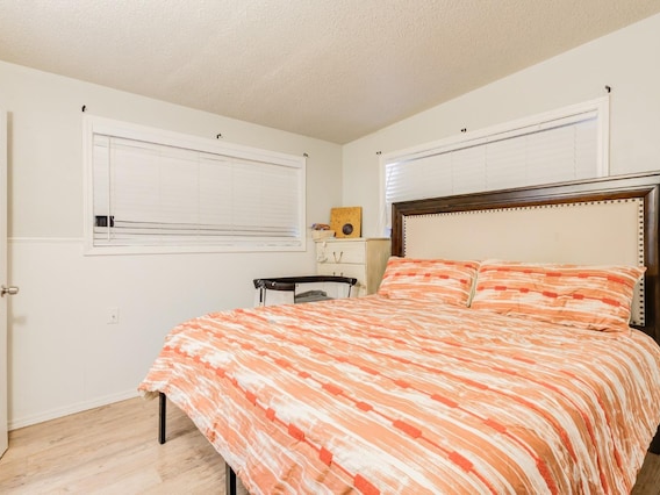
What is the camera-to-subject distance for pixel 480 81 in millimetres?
2587

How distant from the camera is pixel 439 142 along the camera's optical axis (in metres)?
3.01

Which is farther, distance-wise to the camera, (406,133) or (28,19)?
(406,133)

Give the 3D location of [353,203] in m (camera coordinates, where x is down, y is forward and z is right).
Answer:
(-0.49, 3.94, 0.27)

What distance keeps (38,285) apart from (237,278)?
141 cm

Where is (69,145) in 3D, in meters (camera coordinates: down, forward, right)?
(-0.72, 2.54, -1.83)

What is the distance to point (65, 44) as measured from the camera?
213 cm

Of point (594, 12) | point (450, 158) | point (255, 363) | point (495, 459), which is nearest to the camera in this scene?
point (495, 459)

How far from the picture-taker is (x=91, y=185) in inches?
103

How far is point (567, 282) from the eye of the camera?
1.88m

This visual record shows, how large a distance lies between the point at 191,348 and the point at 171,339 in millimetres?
287

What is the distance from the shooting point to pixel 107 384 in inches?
105

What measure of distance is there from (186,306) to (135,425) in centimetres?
98

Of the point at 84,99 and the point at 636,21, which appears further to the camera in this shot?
the point at 84,99

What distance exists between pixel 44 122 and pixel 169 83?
852 mm

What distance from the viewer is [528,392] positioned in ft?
3.07

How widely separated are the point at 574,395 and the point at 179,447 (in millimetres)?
1964

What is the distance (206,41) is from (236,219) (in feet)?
5.25

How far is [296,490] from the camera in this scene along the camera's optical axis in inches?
33.6

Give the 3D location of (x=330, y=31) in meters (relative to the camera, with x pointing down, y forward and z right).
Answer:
(-1.22, 2.01, 0.01)

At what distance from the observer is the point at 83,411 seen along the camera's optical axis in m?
2.53

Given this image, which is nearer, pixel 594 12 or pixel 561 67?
pixel 594 12

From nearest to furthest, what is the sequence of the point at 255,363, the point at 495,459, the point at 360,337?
the point at 495,459 < the point at 255,363 < the point at 360,337
